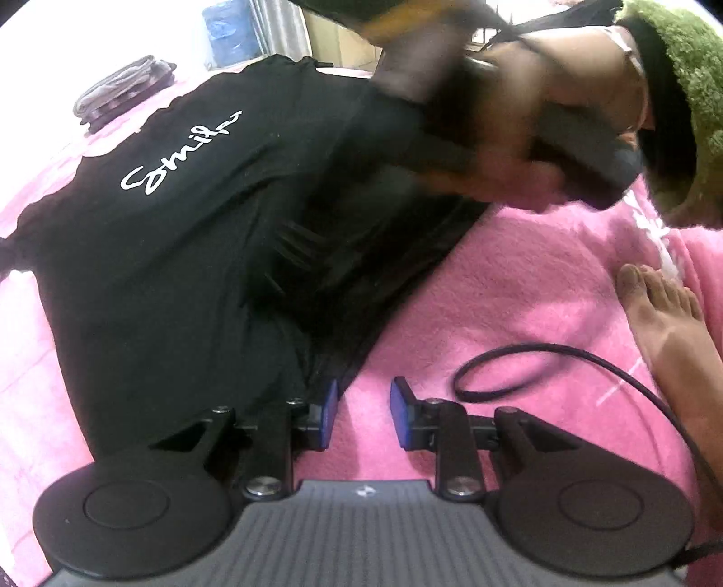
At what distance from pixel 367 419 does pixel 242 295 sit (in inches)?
4.12

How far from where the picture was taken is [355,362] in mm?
164

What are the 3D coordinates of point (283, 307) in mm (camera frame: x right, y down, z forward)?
(-45, 0, 180)

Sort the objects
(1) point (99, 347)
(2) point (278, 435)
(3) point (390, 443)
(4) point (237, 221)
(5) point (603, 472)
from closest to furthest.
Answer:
1. (5) point (603, 472)
2. (2) point (278, 435)
3. (3) point (390, 443)
4. (1) point (99, 347)
5. (4) point (237, 221)

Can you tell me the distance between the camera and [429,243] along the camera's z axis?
20.2cm

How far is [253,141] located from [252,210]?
117 millimetres

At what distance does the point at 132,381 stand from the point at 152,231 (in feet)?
0.440

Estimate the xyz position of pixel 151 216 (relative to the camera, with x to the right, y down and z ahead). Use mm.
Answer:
(-189, -80, 247)

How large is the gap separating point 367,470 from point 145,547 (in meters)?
0.109

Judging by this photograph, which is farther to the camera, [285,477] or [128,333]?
[128,333]

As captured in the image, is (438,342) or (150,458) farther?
(438,342)

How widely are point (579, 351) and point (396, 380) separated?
0.330 feet

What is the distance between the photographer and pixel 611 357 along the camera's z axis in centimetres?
14.8

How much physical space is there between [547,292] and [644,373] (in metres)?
0.078

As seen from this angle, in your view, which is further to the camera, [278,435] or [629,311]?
[629,311]

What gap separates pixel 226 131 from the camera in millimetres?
319

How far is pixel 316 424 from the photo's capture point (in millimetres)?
99

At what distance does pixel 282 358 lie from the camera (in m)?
0.168

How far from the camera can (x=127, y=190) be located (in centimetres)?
27.7

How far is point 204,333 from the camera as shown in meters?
0.184

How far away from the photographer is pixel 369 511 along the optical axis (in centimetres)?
5.3

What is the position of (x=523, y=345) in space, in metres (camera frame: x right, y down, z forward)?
(0.080, 0.019, 0.158)

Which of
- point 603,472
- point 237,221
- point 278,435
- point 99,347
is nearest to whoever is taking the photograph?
point 603,472
